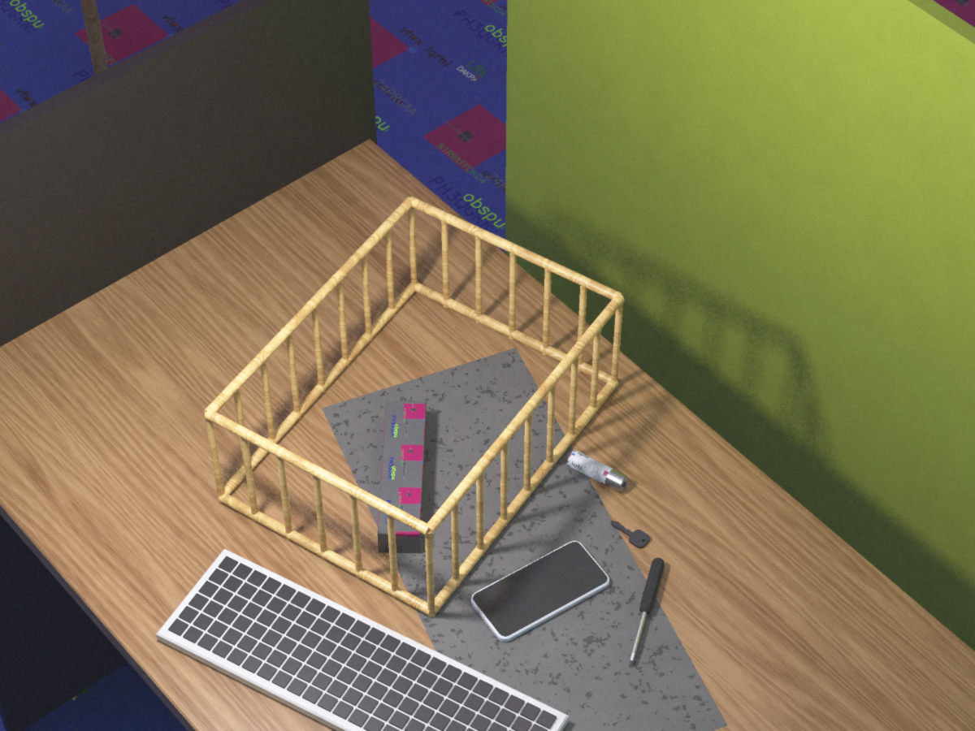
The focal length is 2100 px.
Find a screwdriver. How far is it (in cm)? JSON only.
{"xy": [648, 599], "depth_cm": 228.3}
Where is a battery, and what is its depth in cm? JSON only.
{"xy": [597, 471], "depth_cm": 239.1}
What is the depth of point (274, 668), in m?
2.221
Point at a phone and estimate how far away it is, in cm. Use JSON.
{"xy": [539, 590], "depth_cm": 229.7}
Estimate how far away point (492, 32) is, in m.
4.090
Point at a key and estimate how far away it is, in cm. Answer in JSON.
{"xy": [633, 536], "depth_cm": 235.0}
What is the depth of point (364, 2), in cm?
260.9
